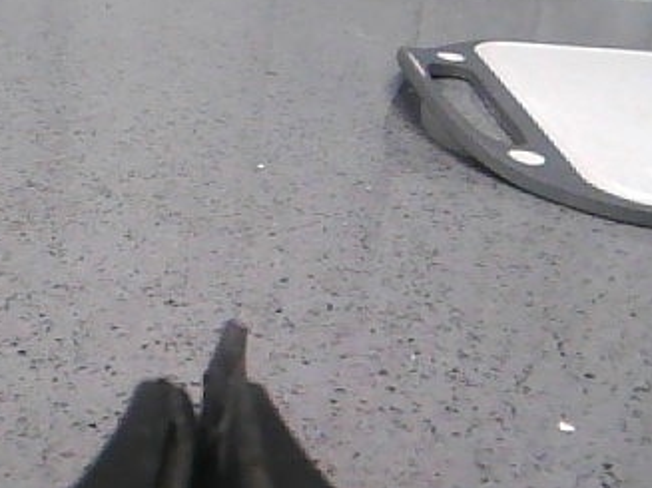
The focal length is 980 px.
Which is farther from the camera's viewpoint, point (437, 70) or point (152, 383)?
point (437, 70)

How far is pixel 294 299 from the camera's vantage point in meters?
0.31

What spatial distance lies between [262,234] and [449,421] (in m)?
0.11

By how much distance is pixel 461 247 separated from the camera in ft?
1.17

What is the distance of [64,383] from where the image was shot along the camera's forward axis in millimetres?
251

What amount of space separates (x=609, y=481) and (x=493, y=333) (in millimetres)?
66

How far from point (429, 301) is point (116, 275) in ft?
0.33

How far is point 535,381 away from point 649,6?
0.58 metres

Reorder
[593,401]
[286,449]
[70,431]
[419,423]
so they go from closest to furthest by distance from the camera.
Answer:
1. [286,449]
2. [70,431]
3. [419,423]
4. [593,401]

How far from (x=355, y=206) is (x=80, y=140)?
0.398 feet

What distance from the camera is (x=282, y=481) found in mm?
95

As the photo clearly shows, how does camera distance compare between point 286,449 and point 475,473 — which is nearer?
point 286,449

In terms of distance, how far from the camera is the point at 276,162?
16.08 inches

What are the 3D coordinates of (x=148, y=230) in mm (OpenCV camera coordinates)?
(-62, -5, 337)

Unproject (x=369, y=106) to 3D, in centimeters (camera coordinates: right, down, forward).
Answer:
(2.2, -6.8, 49.1)

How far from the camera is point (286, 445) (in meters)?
0.10

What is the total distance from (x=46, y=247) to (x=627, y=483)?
0.19 meters

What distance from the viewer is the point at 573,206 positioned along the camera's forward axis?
403 mm

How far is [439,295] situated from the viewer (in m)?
0.32

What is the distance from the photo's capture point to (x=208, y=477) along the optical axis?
11.2 cm

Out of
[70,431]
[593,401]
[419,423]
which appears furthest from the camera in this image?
[593,401]

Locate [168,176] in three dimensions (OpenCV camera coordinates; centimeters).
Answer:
(-6.2, -2.7, 38.2)

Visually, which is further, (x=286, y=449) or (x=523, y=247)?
(x=523, y=247)
